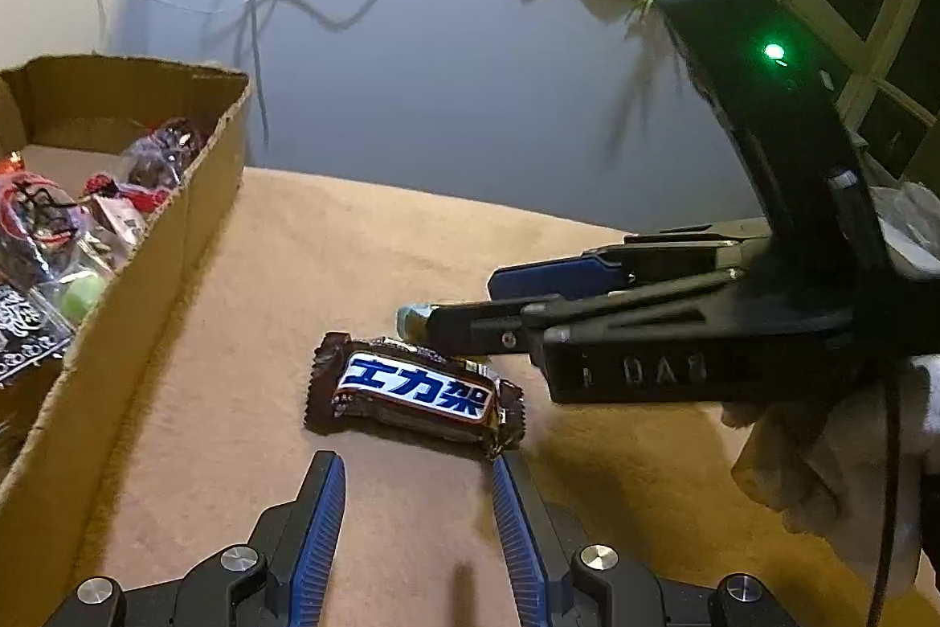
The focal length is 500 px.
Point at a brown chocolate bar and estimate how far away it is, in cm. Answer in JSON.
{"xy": [390, 381], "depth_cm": 16.6}
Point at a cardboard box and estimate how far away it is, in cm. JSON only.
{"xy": [51, 95], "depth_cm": 20.7}
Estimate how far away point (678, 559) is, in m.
0.164
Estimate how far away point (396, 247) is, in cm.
24.3
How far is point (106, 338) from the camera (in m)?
0.114
